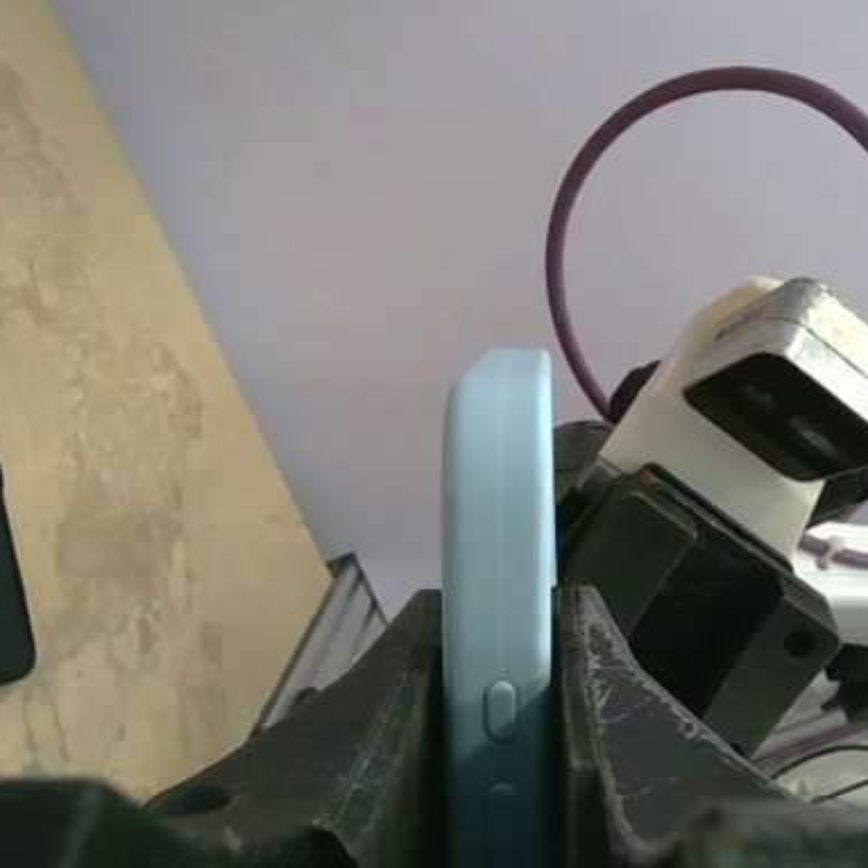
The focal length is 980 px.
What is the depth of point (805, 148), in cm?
74.7
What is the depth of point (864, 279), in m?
0.78
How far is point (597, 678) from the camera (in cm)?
10.1
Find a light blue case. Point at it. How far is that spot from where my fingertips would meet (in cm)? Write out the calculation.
Where the fingertips would meet: pixel (511, 607), depth: about 14.8 cm
Light blue case: pixel (497, 456), depth: about 10.4 cm
Ahead = object depth - fingertip depth = 10.4 - 14.8 = -4.4 cm
Right of the fingertips: about 0.1 cm
Down from the fingertips: about -2.3 cm
Total distance = sqrt(ahead^2 + right^2 + down^2) = sqrt((-4.4)^2 + 0.1^2 + (-2.3)^2) = 5.0 cm
